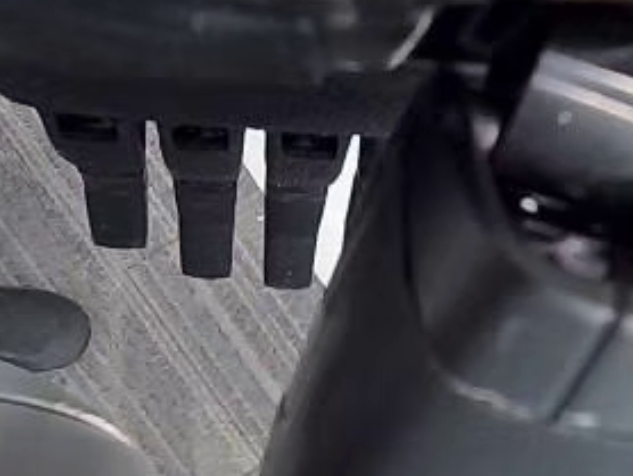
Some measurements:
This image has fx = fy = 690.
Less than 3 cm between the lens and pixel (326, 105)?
no
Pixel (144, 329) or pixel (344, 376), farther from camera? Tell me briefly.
Looks like pixel (144, 329).
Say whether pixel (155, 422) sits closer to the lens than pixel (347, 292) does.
no
